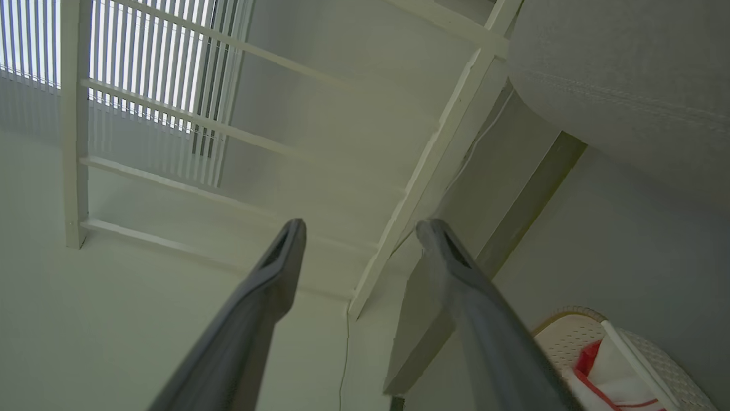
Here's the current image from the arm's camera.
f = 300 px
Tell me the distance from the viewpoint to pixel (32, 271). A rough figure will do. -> About 769 millimeters
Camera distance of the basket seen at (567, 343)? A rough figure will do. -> About 453 millimeters
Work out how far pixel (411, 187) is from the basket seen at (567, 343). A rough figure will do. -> About 467 millimeters
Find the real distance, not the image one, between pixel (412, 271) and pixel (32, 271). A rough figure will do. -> About 1152 millimeters
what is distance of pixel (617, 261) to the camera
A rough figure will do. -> About 501 millimeters
